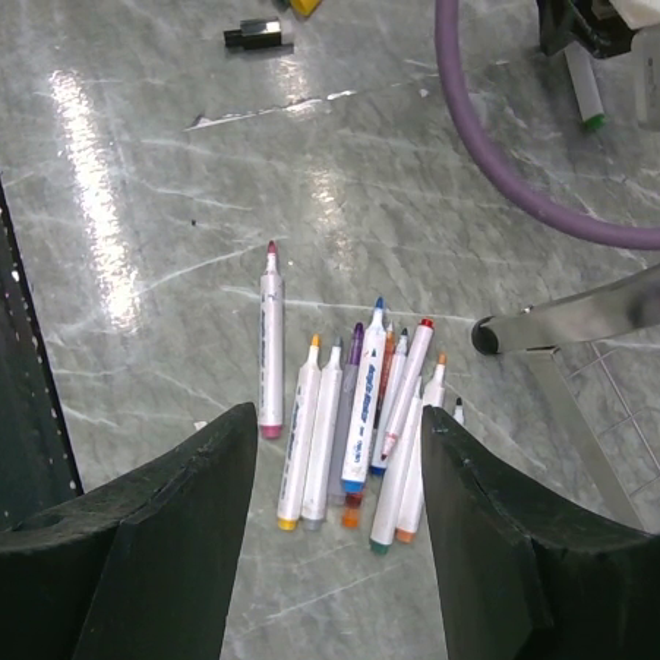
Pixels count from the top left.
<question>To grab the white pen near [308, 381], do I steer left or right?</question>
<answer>left</answer>
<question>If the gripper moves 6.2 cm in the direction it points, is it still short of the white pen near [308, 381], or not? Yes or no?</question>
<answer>yes</answer>
